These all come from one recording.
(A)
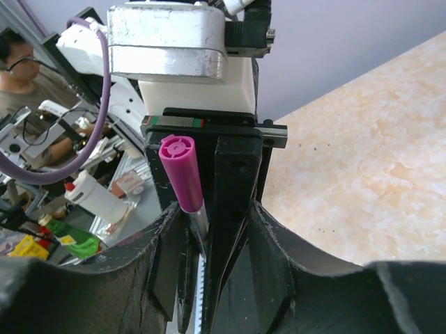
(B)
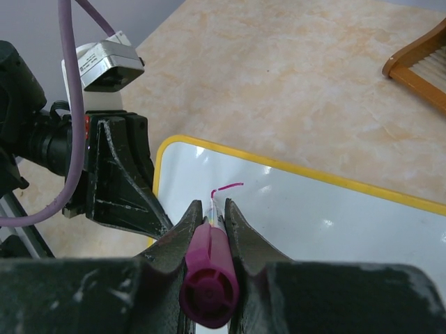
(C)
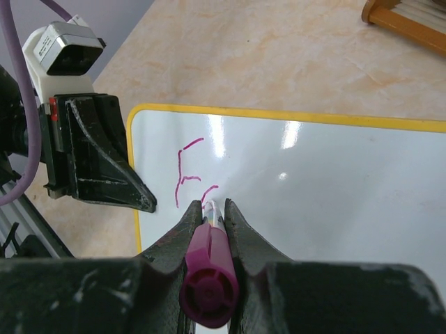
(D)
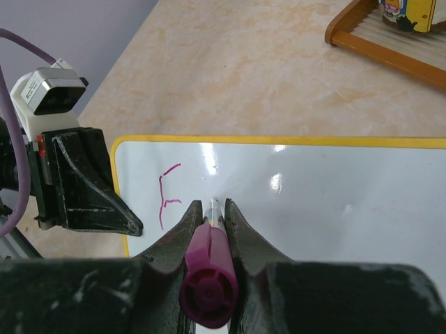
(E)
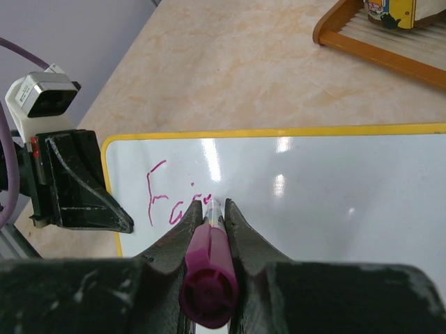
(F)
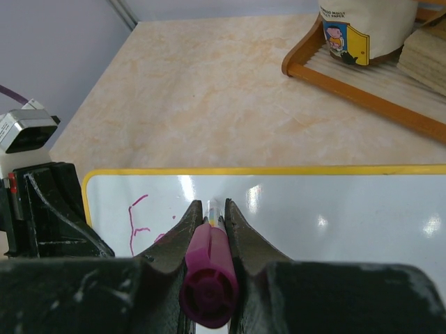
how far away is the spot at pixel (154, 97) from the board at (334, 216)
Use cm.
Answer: 50.0
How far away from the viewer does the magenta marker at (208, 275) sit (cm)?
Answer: 7.0
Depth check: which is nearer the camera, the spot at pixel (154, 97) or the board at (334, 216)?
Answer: board at (334, 216)
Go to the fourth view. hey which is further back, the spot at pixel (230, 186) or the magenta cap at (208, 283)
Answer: spot at pixel (230, 186)
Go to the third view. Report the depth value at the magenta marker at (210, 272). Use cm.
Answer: 6.8
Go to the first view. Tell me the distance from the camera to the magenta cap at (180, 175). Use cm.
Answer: 11.5
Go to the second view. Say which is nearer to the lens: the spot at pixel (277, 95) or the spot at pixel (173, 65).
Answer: spot at pixel (277, 95)
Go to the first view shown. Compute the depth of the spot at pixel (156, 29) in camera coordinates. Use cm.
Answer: 9.2
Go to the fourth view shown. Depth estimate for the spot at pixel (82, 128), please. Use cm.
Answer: 30.1
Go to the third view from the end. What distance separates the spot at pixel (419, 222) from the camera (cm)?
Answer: 15.9
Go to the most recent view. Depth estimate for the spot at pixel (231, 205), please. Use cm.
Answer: 13.6
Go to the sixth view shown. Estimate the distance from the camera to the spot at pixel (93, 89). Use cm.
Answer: 70.3
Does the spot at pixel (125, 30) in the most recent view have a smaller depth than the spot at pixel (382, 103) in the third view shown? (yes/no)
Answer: No
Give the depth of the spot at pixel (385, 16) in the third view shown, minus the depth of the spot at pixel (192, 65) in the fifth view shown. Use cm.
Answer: -20.7
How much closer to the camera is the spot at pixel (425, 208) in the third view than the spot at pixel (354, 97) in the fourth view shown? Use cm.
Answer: 22.8
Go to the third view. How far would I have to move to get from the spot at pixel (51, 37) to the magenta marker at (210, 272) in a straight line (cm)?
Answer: 24.7
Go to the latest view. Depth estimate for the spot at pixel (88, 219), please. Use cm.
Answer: 29.0
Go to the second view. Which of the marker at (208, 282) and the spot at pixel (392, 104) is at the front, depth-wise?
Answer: marker at (208, 282)
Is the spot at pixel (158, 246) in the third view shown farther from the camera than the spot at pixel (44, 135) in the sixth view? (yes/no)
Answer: No
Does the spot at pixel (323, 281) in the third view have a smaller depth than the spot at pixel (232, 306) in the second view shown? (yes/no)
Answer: Yes
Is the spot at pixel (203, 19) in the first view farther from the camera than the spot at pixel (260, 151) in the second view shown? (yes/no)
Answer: No
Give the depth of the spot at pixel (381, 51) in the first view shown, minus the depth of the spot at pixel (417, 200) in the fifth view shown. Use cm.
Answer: 52.0
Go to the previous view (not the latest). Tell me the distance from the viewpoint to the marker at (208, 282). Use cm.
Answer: 6.8
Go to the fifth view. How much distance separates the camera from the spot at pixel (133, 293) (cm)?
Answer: 3.4
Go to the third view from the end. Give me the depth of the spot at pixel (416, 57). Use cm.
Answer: 35.6
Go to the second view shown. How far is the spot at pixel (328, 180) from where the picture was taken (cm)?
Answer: 18.2
